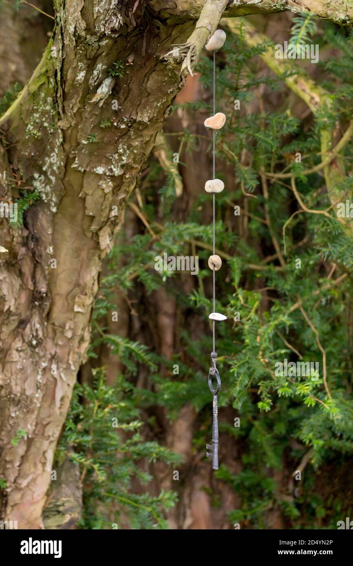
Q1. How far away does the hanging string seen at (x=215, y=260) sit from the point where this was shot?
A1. 106 cm.

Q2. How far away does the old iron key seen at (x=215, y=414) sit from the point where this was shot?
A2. 103 cm.

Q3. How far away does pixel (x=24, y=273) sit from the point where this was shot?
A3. 110 cm.

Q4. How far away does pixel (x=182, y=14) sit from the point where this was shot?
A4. 94 cm.

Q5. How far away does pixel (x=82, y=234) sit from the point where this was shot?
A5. 111 cm.

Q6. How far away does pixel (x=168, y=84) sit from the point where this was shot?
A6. 100 cm.

